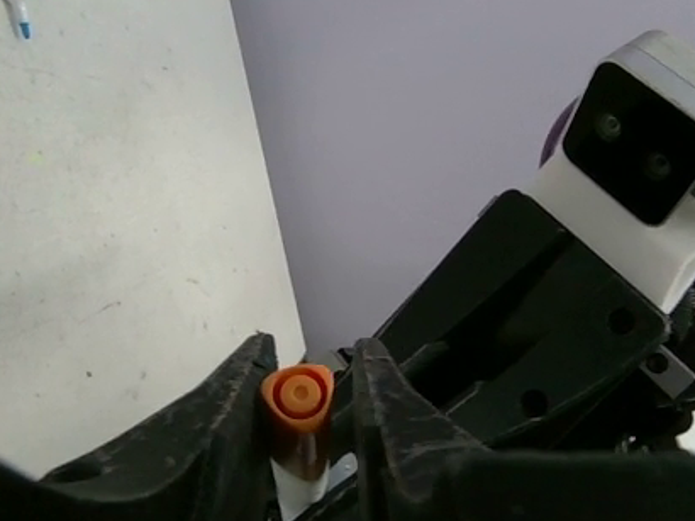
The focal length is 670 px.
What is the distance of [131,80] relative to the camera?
0.452 m

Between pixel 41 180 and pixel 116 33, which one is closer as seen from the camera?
pixel 41 180

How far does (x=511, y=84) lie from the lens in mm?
705

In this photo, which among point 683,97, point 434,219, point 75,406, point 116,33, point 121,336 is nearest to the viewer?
point 683,97

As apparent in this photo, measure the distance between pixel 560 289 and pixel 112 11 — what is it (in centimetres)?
37.1

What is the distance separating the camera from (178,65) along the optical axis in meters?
0.532

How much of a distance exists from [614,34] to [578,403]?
60.5cm

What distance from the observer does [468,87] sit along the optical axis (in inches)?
28.06

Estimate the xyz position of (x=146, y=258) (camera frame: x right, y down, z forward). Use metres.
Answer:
(-0.132, -0.001, 0.436)

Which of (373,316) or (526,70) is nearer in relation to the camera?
(526,70)

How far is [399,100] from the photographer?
0.727m

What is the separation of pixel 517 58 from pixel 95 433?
556mm

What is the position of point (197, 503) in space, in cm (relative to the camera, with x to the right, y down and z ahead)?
(-1.8, 2.9, 7.9)

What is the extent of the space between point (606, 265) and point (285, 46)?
1.989 feet

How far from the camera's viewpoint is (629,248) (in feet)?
0.663

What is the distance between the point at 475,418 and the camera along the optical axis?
0.563ft

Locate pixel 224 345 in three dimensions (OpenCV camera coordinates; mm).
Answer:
(-99, 69, 535)

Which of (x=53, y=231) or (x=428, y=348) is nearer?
(x=428, y=348)

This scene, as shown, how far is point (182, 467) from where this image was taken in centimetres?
7.6

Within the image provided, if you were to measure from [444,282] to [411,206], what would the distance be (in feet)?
1.853

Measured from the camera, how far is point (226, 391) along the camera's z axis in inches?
4.20

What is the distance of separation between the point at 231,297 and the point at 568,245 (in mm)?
401

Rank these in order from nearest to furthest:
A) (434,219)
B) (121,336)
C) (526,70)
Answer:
(121,336), (526,70), (434,219)
